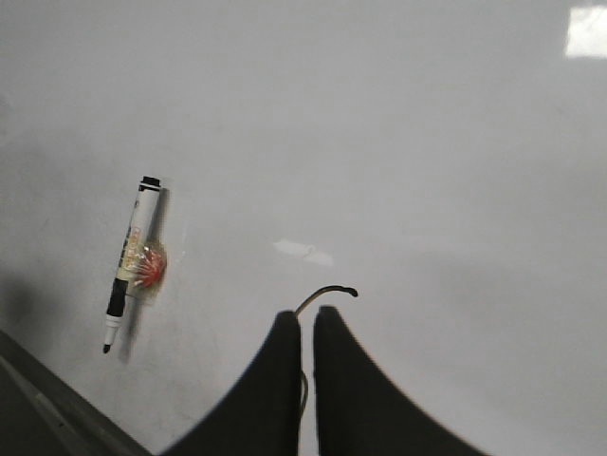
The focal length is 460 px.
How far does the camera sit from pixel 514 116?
0.23m

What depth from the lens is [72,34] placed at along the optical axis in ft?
1.64

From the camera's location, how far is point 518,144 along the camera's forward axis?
230 mm

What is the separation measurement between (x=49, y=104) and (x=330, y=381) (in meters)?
0.54

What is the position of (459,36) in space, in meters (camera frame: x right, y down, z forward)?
(0.082, -0.098, 0.254)

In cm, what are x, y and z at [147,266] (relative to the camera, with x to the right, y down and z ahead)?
(-12.6, 3.8, 36.7)

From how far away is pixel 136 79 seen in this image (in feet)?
1.39

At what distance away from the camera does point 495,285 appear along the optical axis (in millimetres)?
228

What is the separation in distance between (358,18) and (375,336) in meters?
0.19

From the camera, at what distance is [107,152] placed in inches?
17.29

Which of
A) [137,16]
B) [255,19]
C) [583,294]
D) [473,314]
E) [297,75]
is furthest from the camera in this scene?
[137,16]

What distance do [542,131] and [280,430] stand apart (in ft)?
0.68

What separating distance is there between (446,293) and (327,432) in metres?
0.18

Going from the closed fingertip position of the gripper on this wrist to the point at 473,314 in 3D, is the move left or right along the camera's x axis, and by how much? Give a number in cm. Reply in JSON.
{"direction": "right", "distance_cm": 8.2}

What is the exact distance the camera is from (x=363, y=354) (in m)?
0.09

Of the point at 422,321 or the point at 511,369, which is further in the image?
the point at 422,321

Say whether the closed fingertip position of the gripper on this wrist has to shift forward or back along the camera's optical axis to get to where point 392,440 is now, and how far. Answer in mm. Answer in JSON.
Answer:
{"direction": "back", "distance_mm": 54}

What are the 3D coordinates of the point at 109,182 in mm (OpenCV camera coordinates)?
(-183, -33, 432)

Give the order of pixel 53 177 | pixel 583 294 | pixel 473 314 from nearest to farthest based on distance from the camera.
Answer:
pixel 583 294, pixel 473 314, pixel 53 177

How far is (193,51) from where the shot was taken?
382 millimetres

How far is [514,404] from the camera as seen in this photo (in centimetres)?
21.8

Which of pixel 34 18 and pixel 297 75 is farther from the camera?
pixel 34 18

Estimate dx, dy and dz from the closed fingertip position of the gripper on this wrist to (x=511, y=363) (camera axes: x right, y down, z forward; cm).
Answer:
(9.5, 3.6, 10.3)

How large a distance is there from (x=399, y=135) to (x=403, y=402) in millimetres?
211

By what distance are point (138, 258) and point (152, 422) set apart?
4.91 inches

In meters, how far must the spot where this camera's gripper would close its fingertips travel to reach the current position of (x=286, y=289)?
0.18

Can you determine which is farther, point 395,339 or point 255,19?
point 255,19
